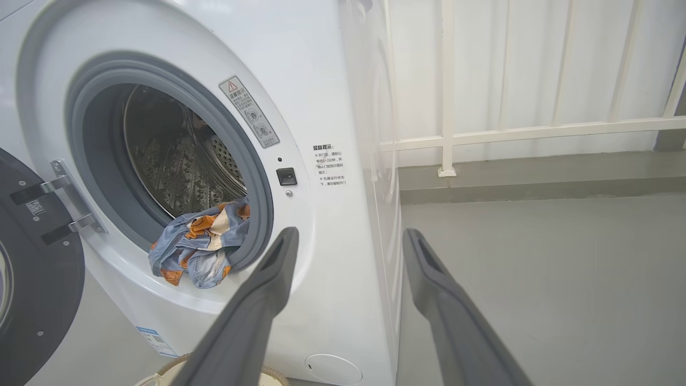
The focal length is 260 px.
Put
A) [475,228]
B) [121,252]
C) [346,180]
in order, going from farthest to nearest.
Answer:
[475,228]
[121,252]
[346,180]

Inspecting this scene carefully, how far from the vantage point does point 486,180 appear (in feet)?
3.541

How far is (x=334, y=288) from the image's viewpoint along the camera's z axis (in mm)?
372

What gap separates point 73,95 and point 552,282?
1.029m

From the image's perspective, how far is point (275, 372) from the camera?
0.440m

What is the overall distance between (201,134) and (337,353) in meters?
0.668

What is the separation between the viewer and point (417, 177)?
48.21 inches

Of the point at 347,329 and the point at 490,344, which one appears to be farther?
the point at 347,329

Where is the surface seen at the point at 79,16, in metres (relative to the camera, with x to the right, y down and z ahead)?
(-0.297, -0.224, 0.275)

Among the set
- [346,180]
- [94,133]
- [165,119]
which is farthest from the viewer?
[165,119]

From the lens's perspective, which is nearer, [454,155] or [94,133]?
[94,133]

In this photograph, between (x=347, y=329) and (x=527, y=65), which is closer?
(x=347, y=329)

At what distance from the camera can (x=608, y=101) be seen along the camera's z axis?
927mm

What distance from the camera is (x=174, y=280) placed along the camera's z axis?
42.9 centimetres

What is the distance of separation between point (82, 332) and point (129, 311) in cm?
48.1

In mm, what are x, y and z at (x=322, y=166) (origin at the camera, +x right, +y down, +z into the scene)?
(-21, -51, 281)

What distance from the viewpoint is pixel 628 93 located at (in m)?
0.899

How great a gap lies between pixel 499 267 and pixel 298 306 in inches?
24.74

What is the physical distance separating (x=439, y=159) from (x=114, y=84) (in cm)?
118.8

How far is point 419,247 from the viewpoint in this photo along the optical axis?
3.70 inches

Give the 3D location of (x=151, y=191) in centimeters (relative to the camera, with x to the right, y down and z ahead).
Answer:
(-37.5, -4.6, 51.2)

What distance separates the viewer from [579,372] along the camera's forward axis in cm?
47.4

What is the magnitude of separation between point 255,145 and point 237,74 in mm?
76
